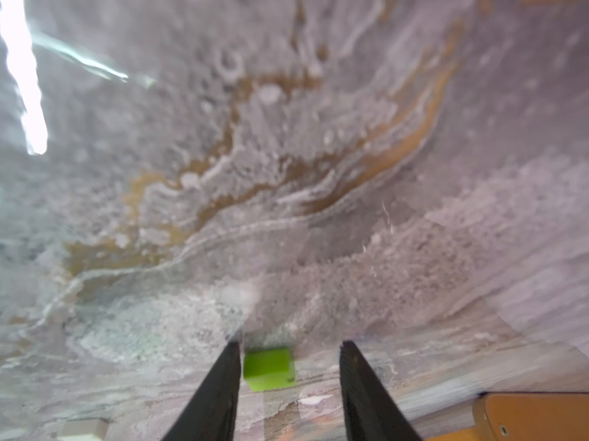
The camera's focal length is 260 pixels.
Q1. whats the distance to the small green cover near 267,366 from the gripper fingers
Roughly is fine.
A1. 1 centimeter

